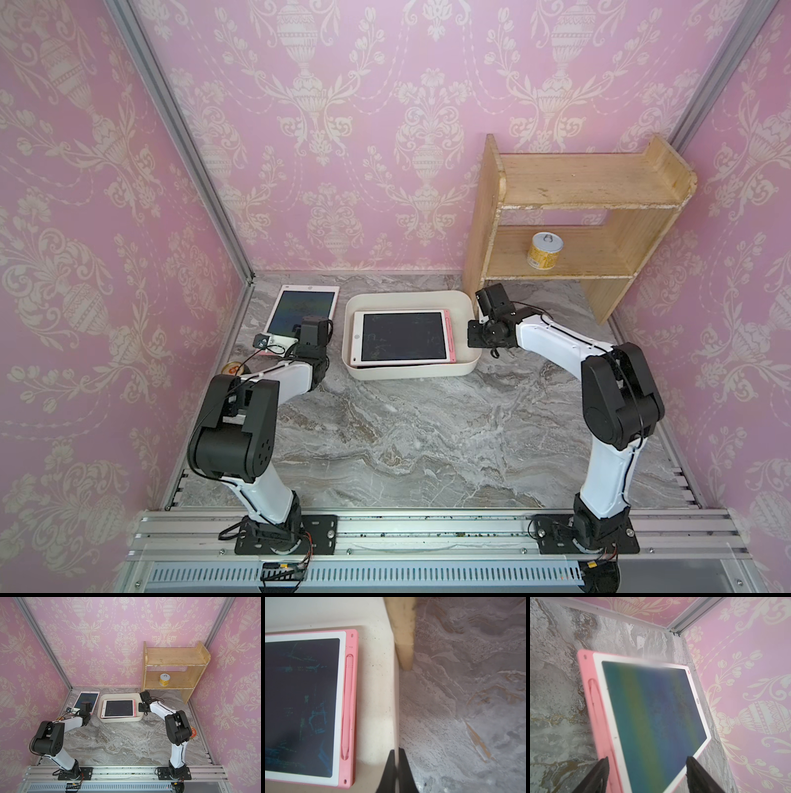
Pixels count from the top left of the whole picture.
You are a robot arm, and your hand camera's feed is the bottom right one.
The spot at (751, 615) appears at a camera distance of 325 mm.
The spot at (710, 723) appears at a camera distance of 365 mm.
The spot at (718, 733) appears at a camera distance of 417 mm.
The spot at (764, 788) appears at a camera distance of 366 mm.
